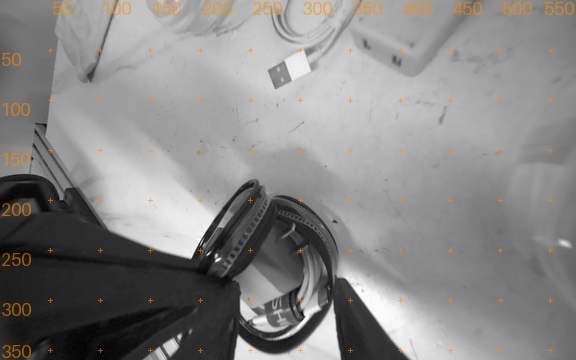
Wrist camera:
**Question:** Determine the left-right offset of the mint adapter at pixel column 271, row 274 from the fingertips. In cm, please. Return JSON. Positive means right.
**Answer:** {"right_cm": -0.8}

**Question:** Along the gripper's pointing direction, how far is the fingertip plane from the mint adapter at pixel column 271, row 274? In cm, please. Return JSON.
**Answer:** {"result_cm": 1.6}

